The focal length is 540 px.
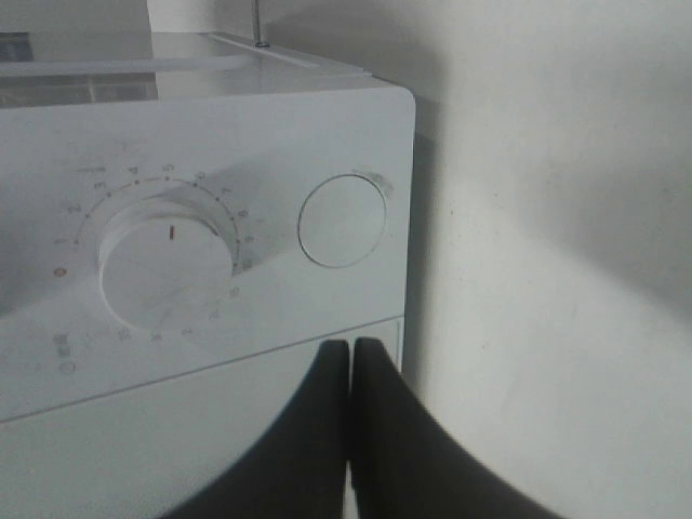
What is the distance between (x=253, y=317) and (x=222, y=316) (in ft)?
0.037

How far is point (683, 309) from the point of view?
0.430ft

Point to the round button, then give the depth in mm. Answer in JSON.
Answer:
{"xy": [342, 220], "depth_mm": 194}

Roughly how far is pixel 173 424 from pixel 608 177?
163mm

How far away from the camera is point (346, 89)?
0.181 metres

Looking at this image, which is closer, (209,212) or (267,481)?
(267,481)

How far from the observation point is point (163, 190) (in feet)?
0.535

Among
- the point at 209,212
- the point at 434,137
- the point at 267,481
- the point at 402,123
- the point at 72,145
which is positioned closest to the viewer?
the point at 267,481

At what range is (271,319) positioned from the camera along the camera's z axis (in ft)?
0.643

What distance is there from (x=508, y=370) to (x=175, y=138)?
13.7 cm

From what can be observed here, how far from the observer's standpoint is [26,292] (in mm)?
157

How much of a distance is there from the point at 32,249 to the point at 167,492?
0.354 feet

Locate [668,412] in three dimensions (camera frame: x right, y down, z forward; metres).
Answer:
(0.082, 0.044, 0.139)

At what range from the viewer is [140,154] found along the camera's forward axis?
0.157 metres

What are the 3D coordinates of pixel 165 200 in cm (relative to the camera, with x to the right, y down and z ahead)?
(-5.4, -1.1, 16.2)

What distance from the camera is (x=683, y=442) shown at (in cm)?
13.6

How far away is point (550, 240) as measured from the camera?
16.7 centimetres

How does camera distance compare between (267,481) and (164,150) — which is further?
(164,150)
